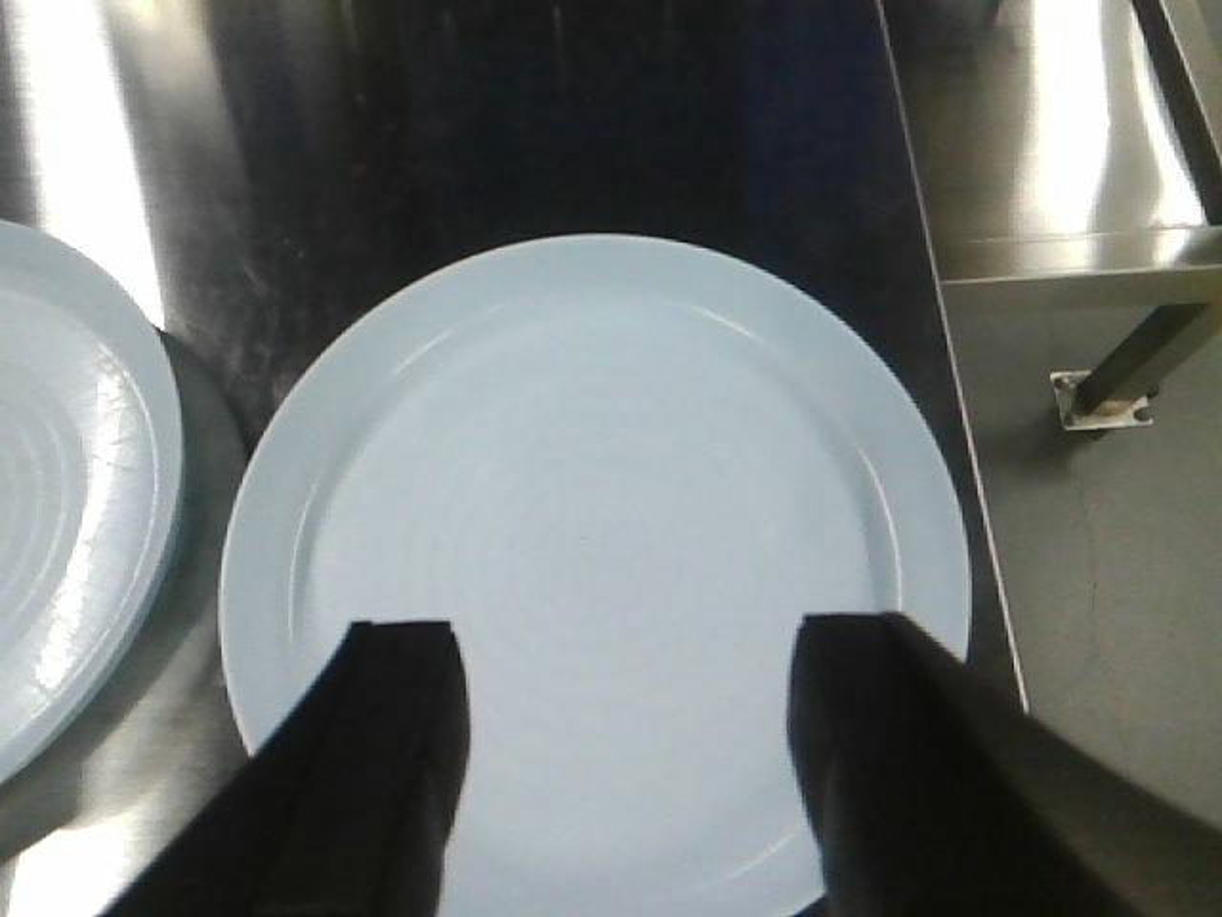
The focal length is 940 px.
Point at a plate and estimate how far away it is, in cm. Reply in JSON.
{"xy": [608, 453], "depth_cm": 26.5}
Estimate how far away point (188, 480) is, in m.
0.270
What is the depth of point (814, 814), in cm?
10.2
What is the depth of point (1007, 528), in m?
1.083
